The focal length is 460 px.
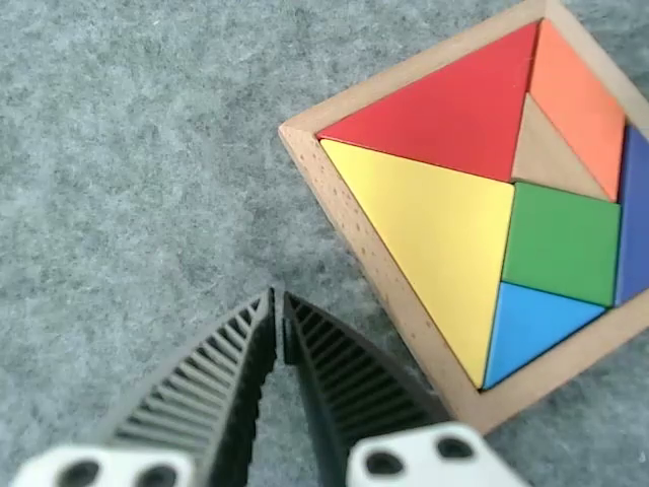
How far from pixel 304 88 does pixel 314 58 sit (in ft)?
0.047

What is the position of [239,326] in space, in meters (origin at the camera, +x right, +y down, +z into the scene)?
(-0.020, 0.020, 0.112)

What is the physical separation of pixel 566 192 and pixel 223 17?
0.146m

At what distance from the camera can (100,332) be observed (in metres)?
0.154

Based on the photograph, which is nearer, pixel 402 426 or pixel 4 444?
pixel 402 426

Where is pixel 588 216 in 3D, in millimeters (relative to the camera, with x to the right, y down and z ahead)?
(88, -9, 152)

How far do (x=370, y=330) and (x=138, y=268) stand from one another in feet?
0.271

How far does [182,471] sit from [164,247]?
0.105m

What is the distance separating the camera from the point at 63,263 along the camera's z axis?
16.0cm

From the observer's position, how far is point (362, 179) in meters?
0.157

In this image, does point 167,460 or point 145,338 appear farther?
point 145,338

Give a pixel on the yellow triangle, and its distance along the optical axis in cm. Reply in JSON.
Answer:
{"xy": [436, 232], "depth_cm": 15.2}

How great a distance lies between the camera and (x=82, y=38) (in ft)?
0.605

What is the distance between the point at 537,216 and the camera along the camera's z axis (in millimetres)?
153

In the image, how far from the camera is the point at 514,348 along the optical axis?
143mm

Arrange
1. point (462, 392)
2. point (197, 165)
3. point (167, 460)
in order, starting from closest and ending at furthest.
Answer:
point (167, 460) < point (462, 392) < point (197, 165)

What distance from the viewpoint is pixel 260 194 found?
0.543 feet

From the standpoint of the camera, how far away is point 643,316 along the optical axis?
146 mm
